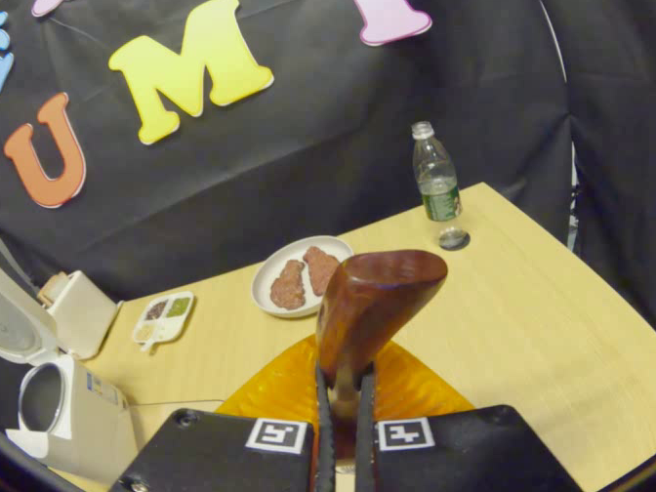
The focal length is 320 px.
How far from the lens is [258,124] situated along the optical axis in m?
0.640

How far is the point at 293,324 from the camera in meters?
0.500

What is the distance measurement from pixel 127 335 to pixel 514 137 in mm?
1133

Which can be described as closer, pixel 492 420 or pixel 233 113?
pixel 492 420

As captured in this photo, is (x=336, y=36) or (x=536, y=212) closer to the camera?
(x=336, y=36)

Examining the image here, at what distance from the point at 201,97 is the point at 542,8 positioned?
94.2 cm

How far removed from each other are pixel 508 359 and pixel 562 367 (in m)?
0.071

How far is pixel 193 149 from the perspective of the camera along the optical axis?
656mm

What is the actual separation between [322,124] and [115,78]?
557 millimetres

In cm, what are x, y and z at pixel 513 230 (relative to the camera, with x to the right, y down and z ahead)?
(31.3, -2.1, 46.6)

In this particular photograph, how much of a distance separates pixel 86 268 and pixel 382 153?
92.4 cm

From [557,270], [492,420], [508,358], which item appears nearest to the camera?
[492,420]

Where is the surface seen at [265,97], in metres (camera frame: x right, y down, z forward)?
(-0.143, -0.367, 0.611)

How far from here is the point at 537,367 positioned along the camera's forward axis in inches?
10.71

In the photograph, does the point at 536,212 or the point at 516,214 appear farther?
the point at 536,212

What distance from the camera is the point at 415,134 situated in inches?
16.43

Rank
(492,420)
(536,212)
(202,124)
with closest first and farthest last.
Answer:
(492,420) → (202,124) → (536,212)

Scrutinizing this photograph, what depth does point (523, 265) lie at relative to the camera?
15.82 inches

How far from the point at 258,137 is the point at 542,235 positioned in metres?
0.613

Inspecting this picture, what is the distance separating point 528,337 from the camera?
31.0 centimetres

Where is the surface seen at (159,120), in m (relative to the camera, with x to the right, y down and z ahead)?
(-0.407, -0.324, 0.615)

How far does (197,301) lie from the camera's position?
65.3cm

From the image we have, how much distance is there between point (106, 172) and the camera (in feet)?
2.108
